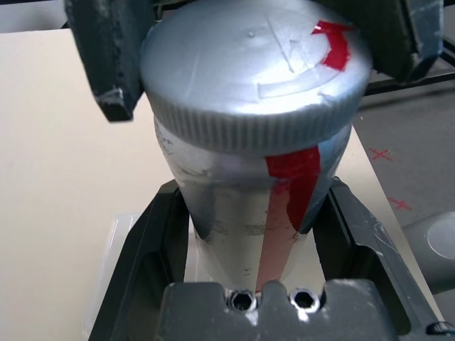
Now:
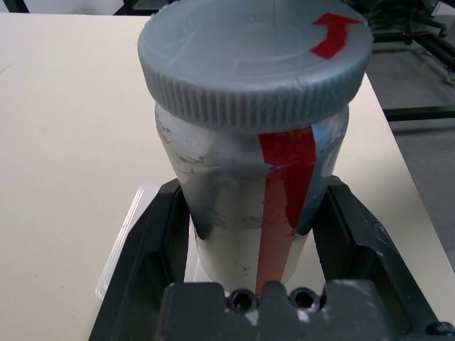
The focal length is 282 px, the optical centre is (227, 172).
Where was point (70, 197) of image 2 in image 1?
[45, 237]
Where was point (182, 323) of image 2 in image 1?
on the gripper
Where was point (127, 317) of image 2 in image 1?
on the gripper
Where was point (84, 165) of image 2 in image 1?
[55, 201]
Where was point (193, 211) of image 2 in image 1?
on the gripper
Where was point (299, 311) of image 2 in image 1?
on the gripper
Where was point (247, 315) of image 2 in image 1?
on the gripper
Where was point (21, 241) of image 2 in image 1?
out of view
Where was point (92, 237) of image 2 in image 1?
[73, 276]
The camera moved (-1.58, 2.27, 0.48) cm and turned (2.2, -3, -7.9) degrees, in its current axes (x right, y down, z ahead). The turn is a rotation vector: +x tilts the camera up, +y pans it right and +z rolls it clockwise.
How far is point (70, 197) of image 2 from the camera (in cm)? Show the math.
Match in image 1: (45, 237)
Lens distortion: small
Without the rotation = (45, 237) rotated by (-2.2, 3, 7.9) degrees = (56, 222)
Parallax in y = 222 - 197 = 25 px
Pixels from centre = 222 - 172 = 50 px
Depth = (focal length · move down - pixels from centre · move ahead) / parallax = (282 · 2.27 - 50 · 0.48) / 25 = (640.14 - 24) / 25 = 616.14 / 25 = 24.6 cm
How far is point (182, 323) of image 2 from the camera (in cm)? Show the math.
Match in image 1: it moves with the camera, so can't triangulate
Estimated depth ≈ 6.2 cm
